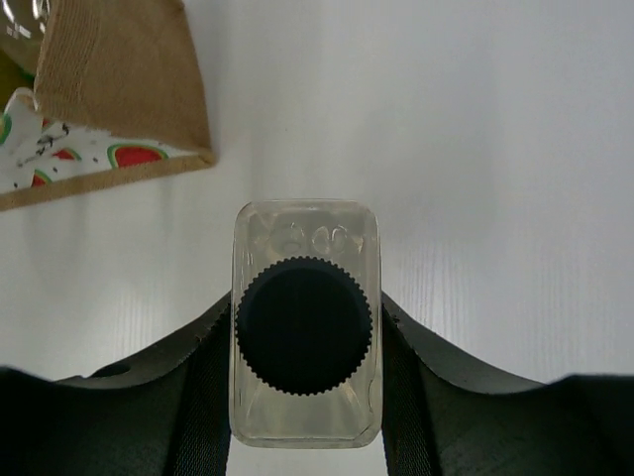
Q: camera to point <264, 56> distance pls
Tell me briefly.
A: In this image, the depth of point <264, 56> is roughly 312 millimeters.
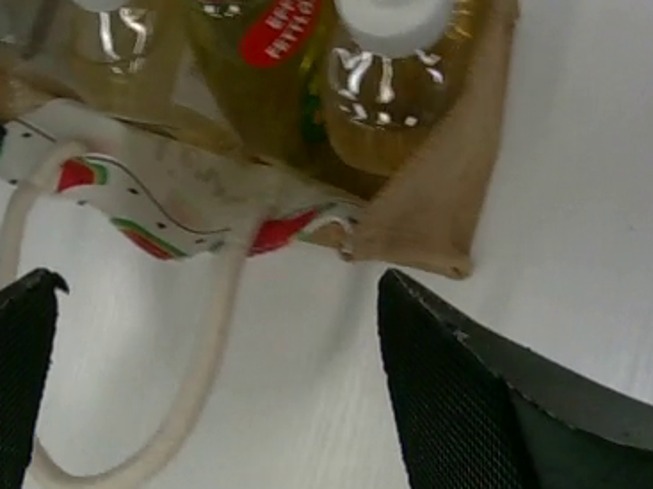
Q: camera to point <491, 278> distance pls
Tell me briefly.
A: In this image, the depth of point <491, 278> is roughly 357 millimeters.
